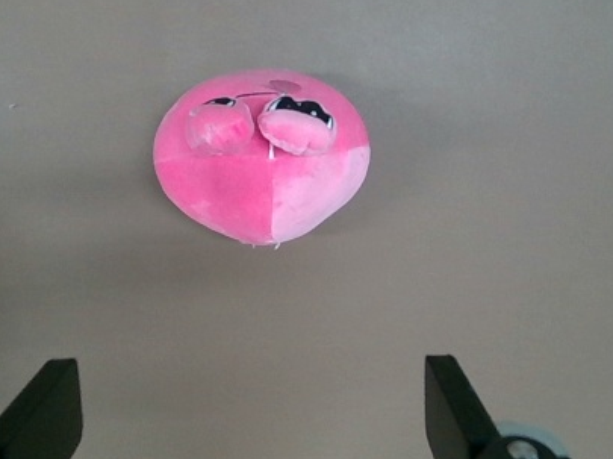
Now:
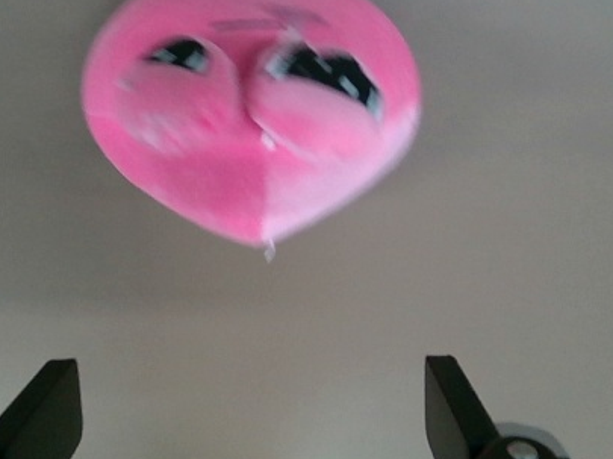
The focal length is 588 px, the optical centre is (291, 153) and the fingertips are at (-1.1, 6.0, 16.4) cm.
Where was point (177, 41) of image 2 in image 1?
[216, 99]
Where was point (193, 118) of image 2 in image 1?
[230, 126]
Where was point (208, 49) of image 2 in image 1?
[235, 100]
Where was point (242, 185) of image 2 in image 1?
[258, 185]
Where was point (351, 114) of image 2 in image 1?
[319, 125]
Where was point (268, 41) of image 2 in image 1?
[269, 100]
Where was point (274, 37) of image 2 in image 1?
[272, 97]
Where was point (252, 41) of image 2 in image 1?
[259, 101]
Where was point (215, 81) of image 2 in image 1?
[241, 111]
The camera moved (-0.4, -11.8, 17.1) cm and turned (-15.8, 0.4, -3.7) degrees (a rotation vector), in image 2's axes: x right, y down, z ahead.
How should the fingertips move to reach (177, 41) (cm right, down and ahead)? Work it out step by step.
Same point in image 1: (216, 99)
Lens distortion: small
Corrected for the turn = (216, 99) rotated by (15.8, -0.4, 3.7) degrees = (216, -79)
Shift in y = -79 − 41 = -120 px
Pixels from centre = -79 − 153 = -232 px
Depth = (focal length × move down − pixels from centre × move ahead) / shift = (588 × (-11.8) − (-232) × 17.1) / (-120) = (-6938.4 − (-3967.2)) / (-120) = -2971.2 / (-120) = 24.8 cm
Right of the camera = (x − centre x) × depth / focal length = (177 − 291) × 24.8 / 588 = -4.8 cm
Down from the camera = (y − centre y) × depth / focal length = (41 − 153) × 24.8 / 588 = -4.7 cm
From the fingertips = (right, down, depth) − fingertips = (-4.8, -4.7, 24.8) − (-1.1, 6.0, 16.4) = (-3.7, -10.7, 8.4) cm
Between the fingers? no
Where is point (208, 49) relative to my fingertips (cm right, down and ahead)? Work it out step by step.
Same point in image 1: (235, 100)
Lens distortion: small
Corrected for the turn = (235, 100) rotated by (15.8, -0.4, 3.7) degrees = (236, -76)
Shift in y = -76 − 49 = -125 px
Pixels from centre = -76 − 153 = -229 px
Depth = (focal length × move down − pixels from centre × move ahead) / shift = (588 × (-11.8) − (-229) × 17.1) / (-125) = (-6938.4 − (-3915.9)) / (-125) = -3022.5 / (-125) = 24.2 cm
Right of the camera = (x − centre x) × depth / focal length = (208 − 291) × 24.2 / 588 = -3.4 cm
Down from the camera = (y − centre y) × depth / focal length = (49 − 153) × 24.2 / 588 = -4.3 cm
From the fingertips = (right, down, depth) − fingertips = (-3.4, -4.3, 24.2) − (-1.1, 6.0, 16.4) = (-2.3, -10.3, 7.8) cm
Between the fingers? no
